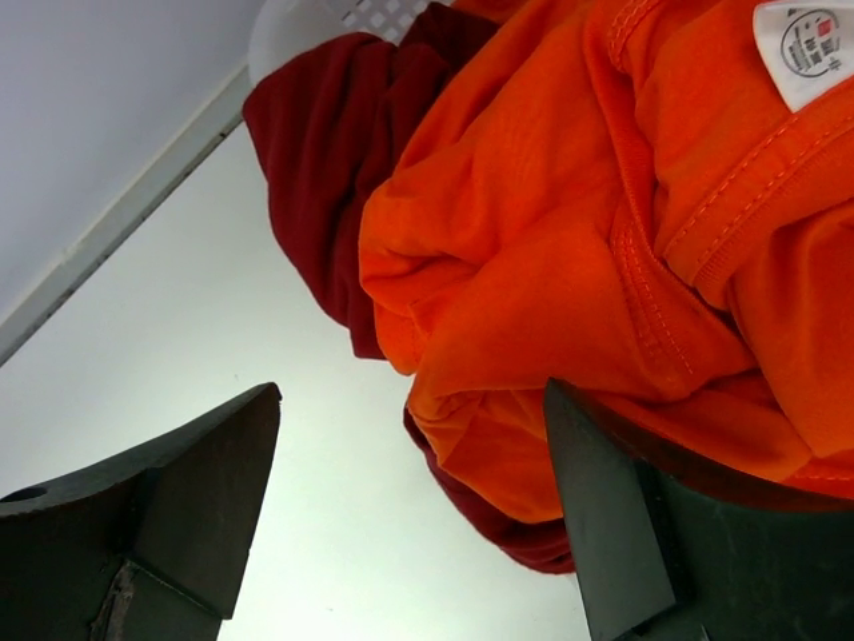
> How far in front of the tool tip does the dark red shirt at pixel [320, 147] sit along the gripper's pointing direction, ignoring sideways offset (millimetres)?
113 mm
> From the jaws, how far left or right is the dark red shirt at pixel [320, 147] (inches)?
left by 1.5 in
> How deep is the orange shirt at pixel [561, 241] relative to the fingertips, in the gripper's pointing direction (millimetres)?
45 mm
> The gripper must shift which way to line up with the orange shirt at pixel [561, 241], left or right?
right
